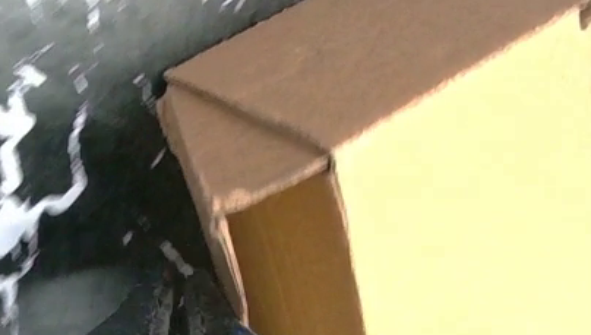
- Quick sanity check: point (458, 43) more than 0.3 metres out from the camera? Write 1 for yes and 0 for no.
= 0
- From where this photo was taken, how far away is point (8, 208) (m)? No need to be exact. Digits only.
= 0.13
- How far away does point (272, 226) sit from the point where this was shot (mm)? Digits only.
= 124
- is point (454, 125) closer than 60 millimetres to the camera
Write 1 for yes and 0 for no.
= 0
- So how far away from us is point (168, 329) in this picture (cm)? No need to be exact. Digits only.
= 11
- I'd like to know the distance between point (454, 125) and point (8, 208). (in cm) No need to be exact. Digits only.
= 9
